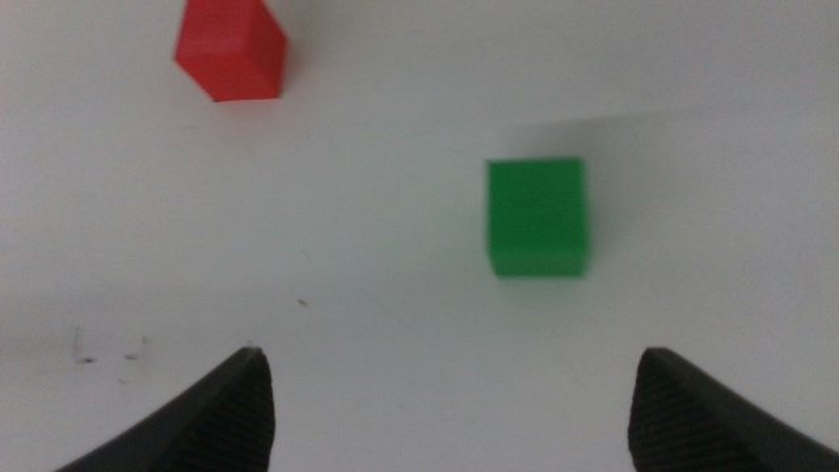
**With the camera turned upside down around its lens axis, which side of the scribbles would the green cube located at (536, 215) be on, left or right?
1) left
2) right**
1

**Using pixel coordinates with the origin at the top-left corner, does the red cube located at (232, 49) have a smaller x value than the scribbles?
1) yes
2) no**
2

**Drawing a vertical divider line midway between the green cube located at (536, 215) and the red cube located at (232, 49), which side of it is the green cube located at (536, 215) on, right or left?
1) left
2) right**
2

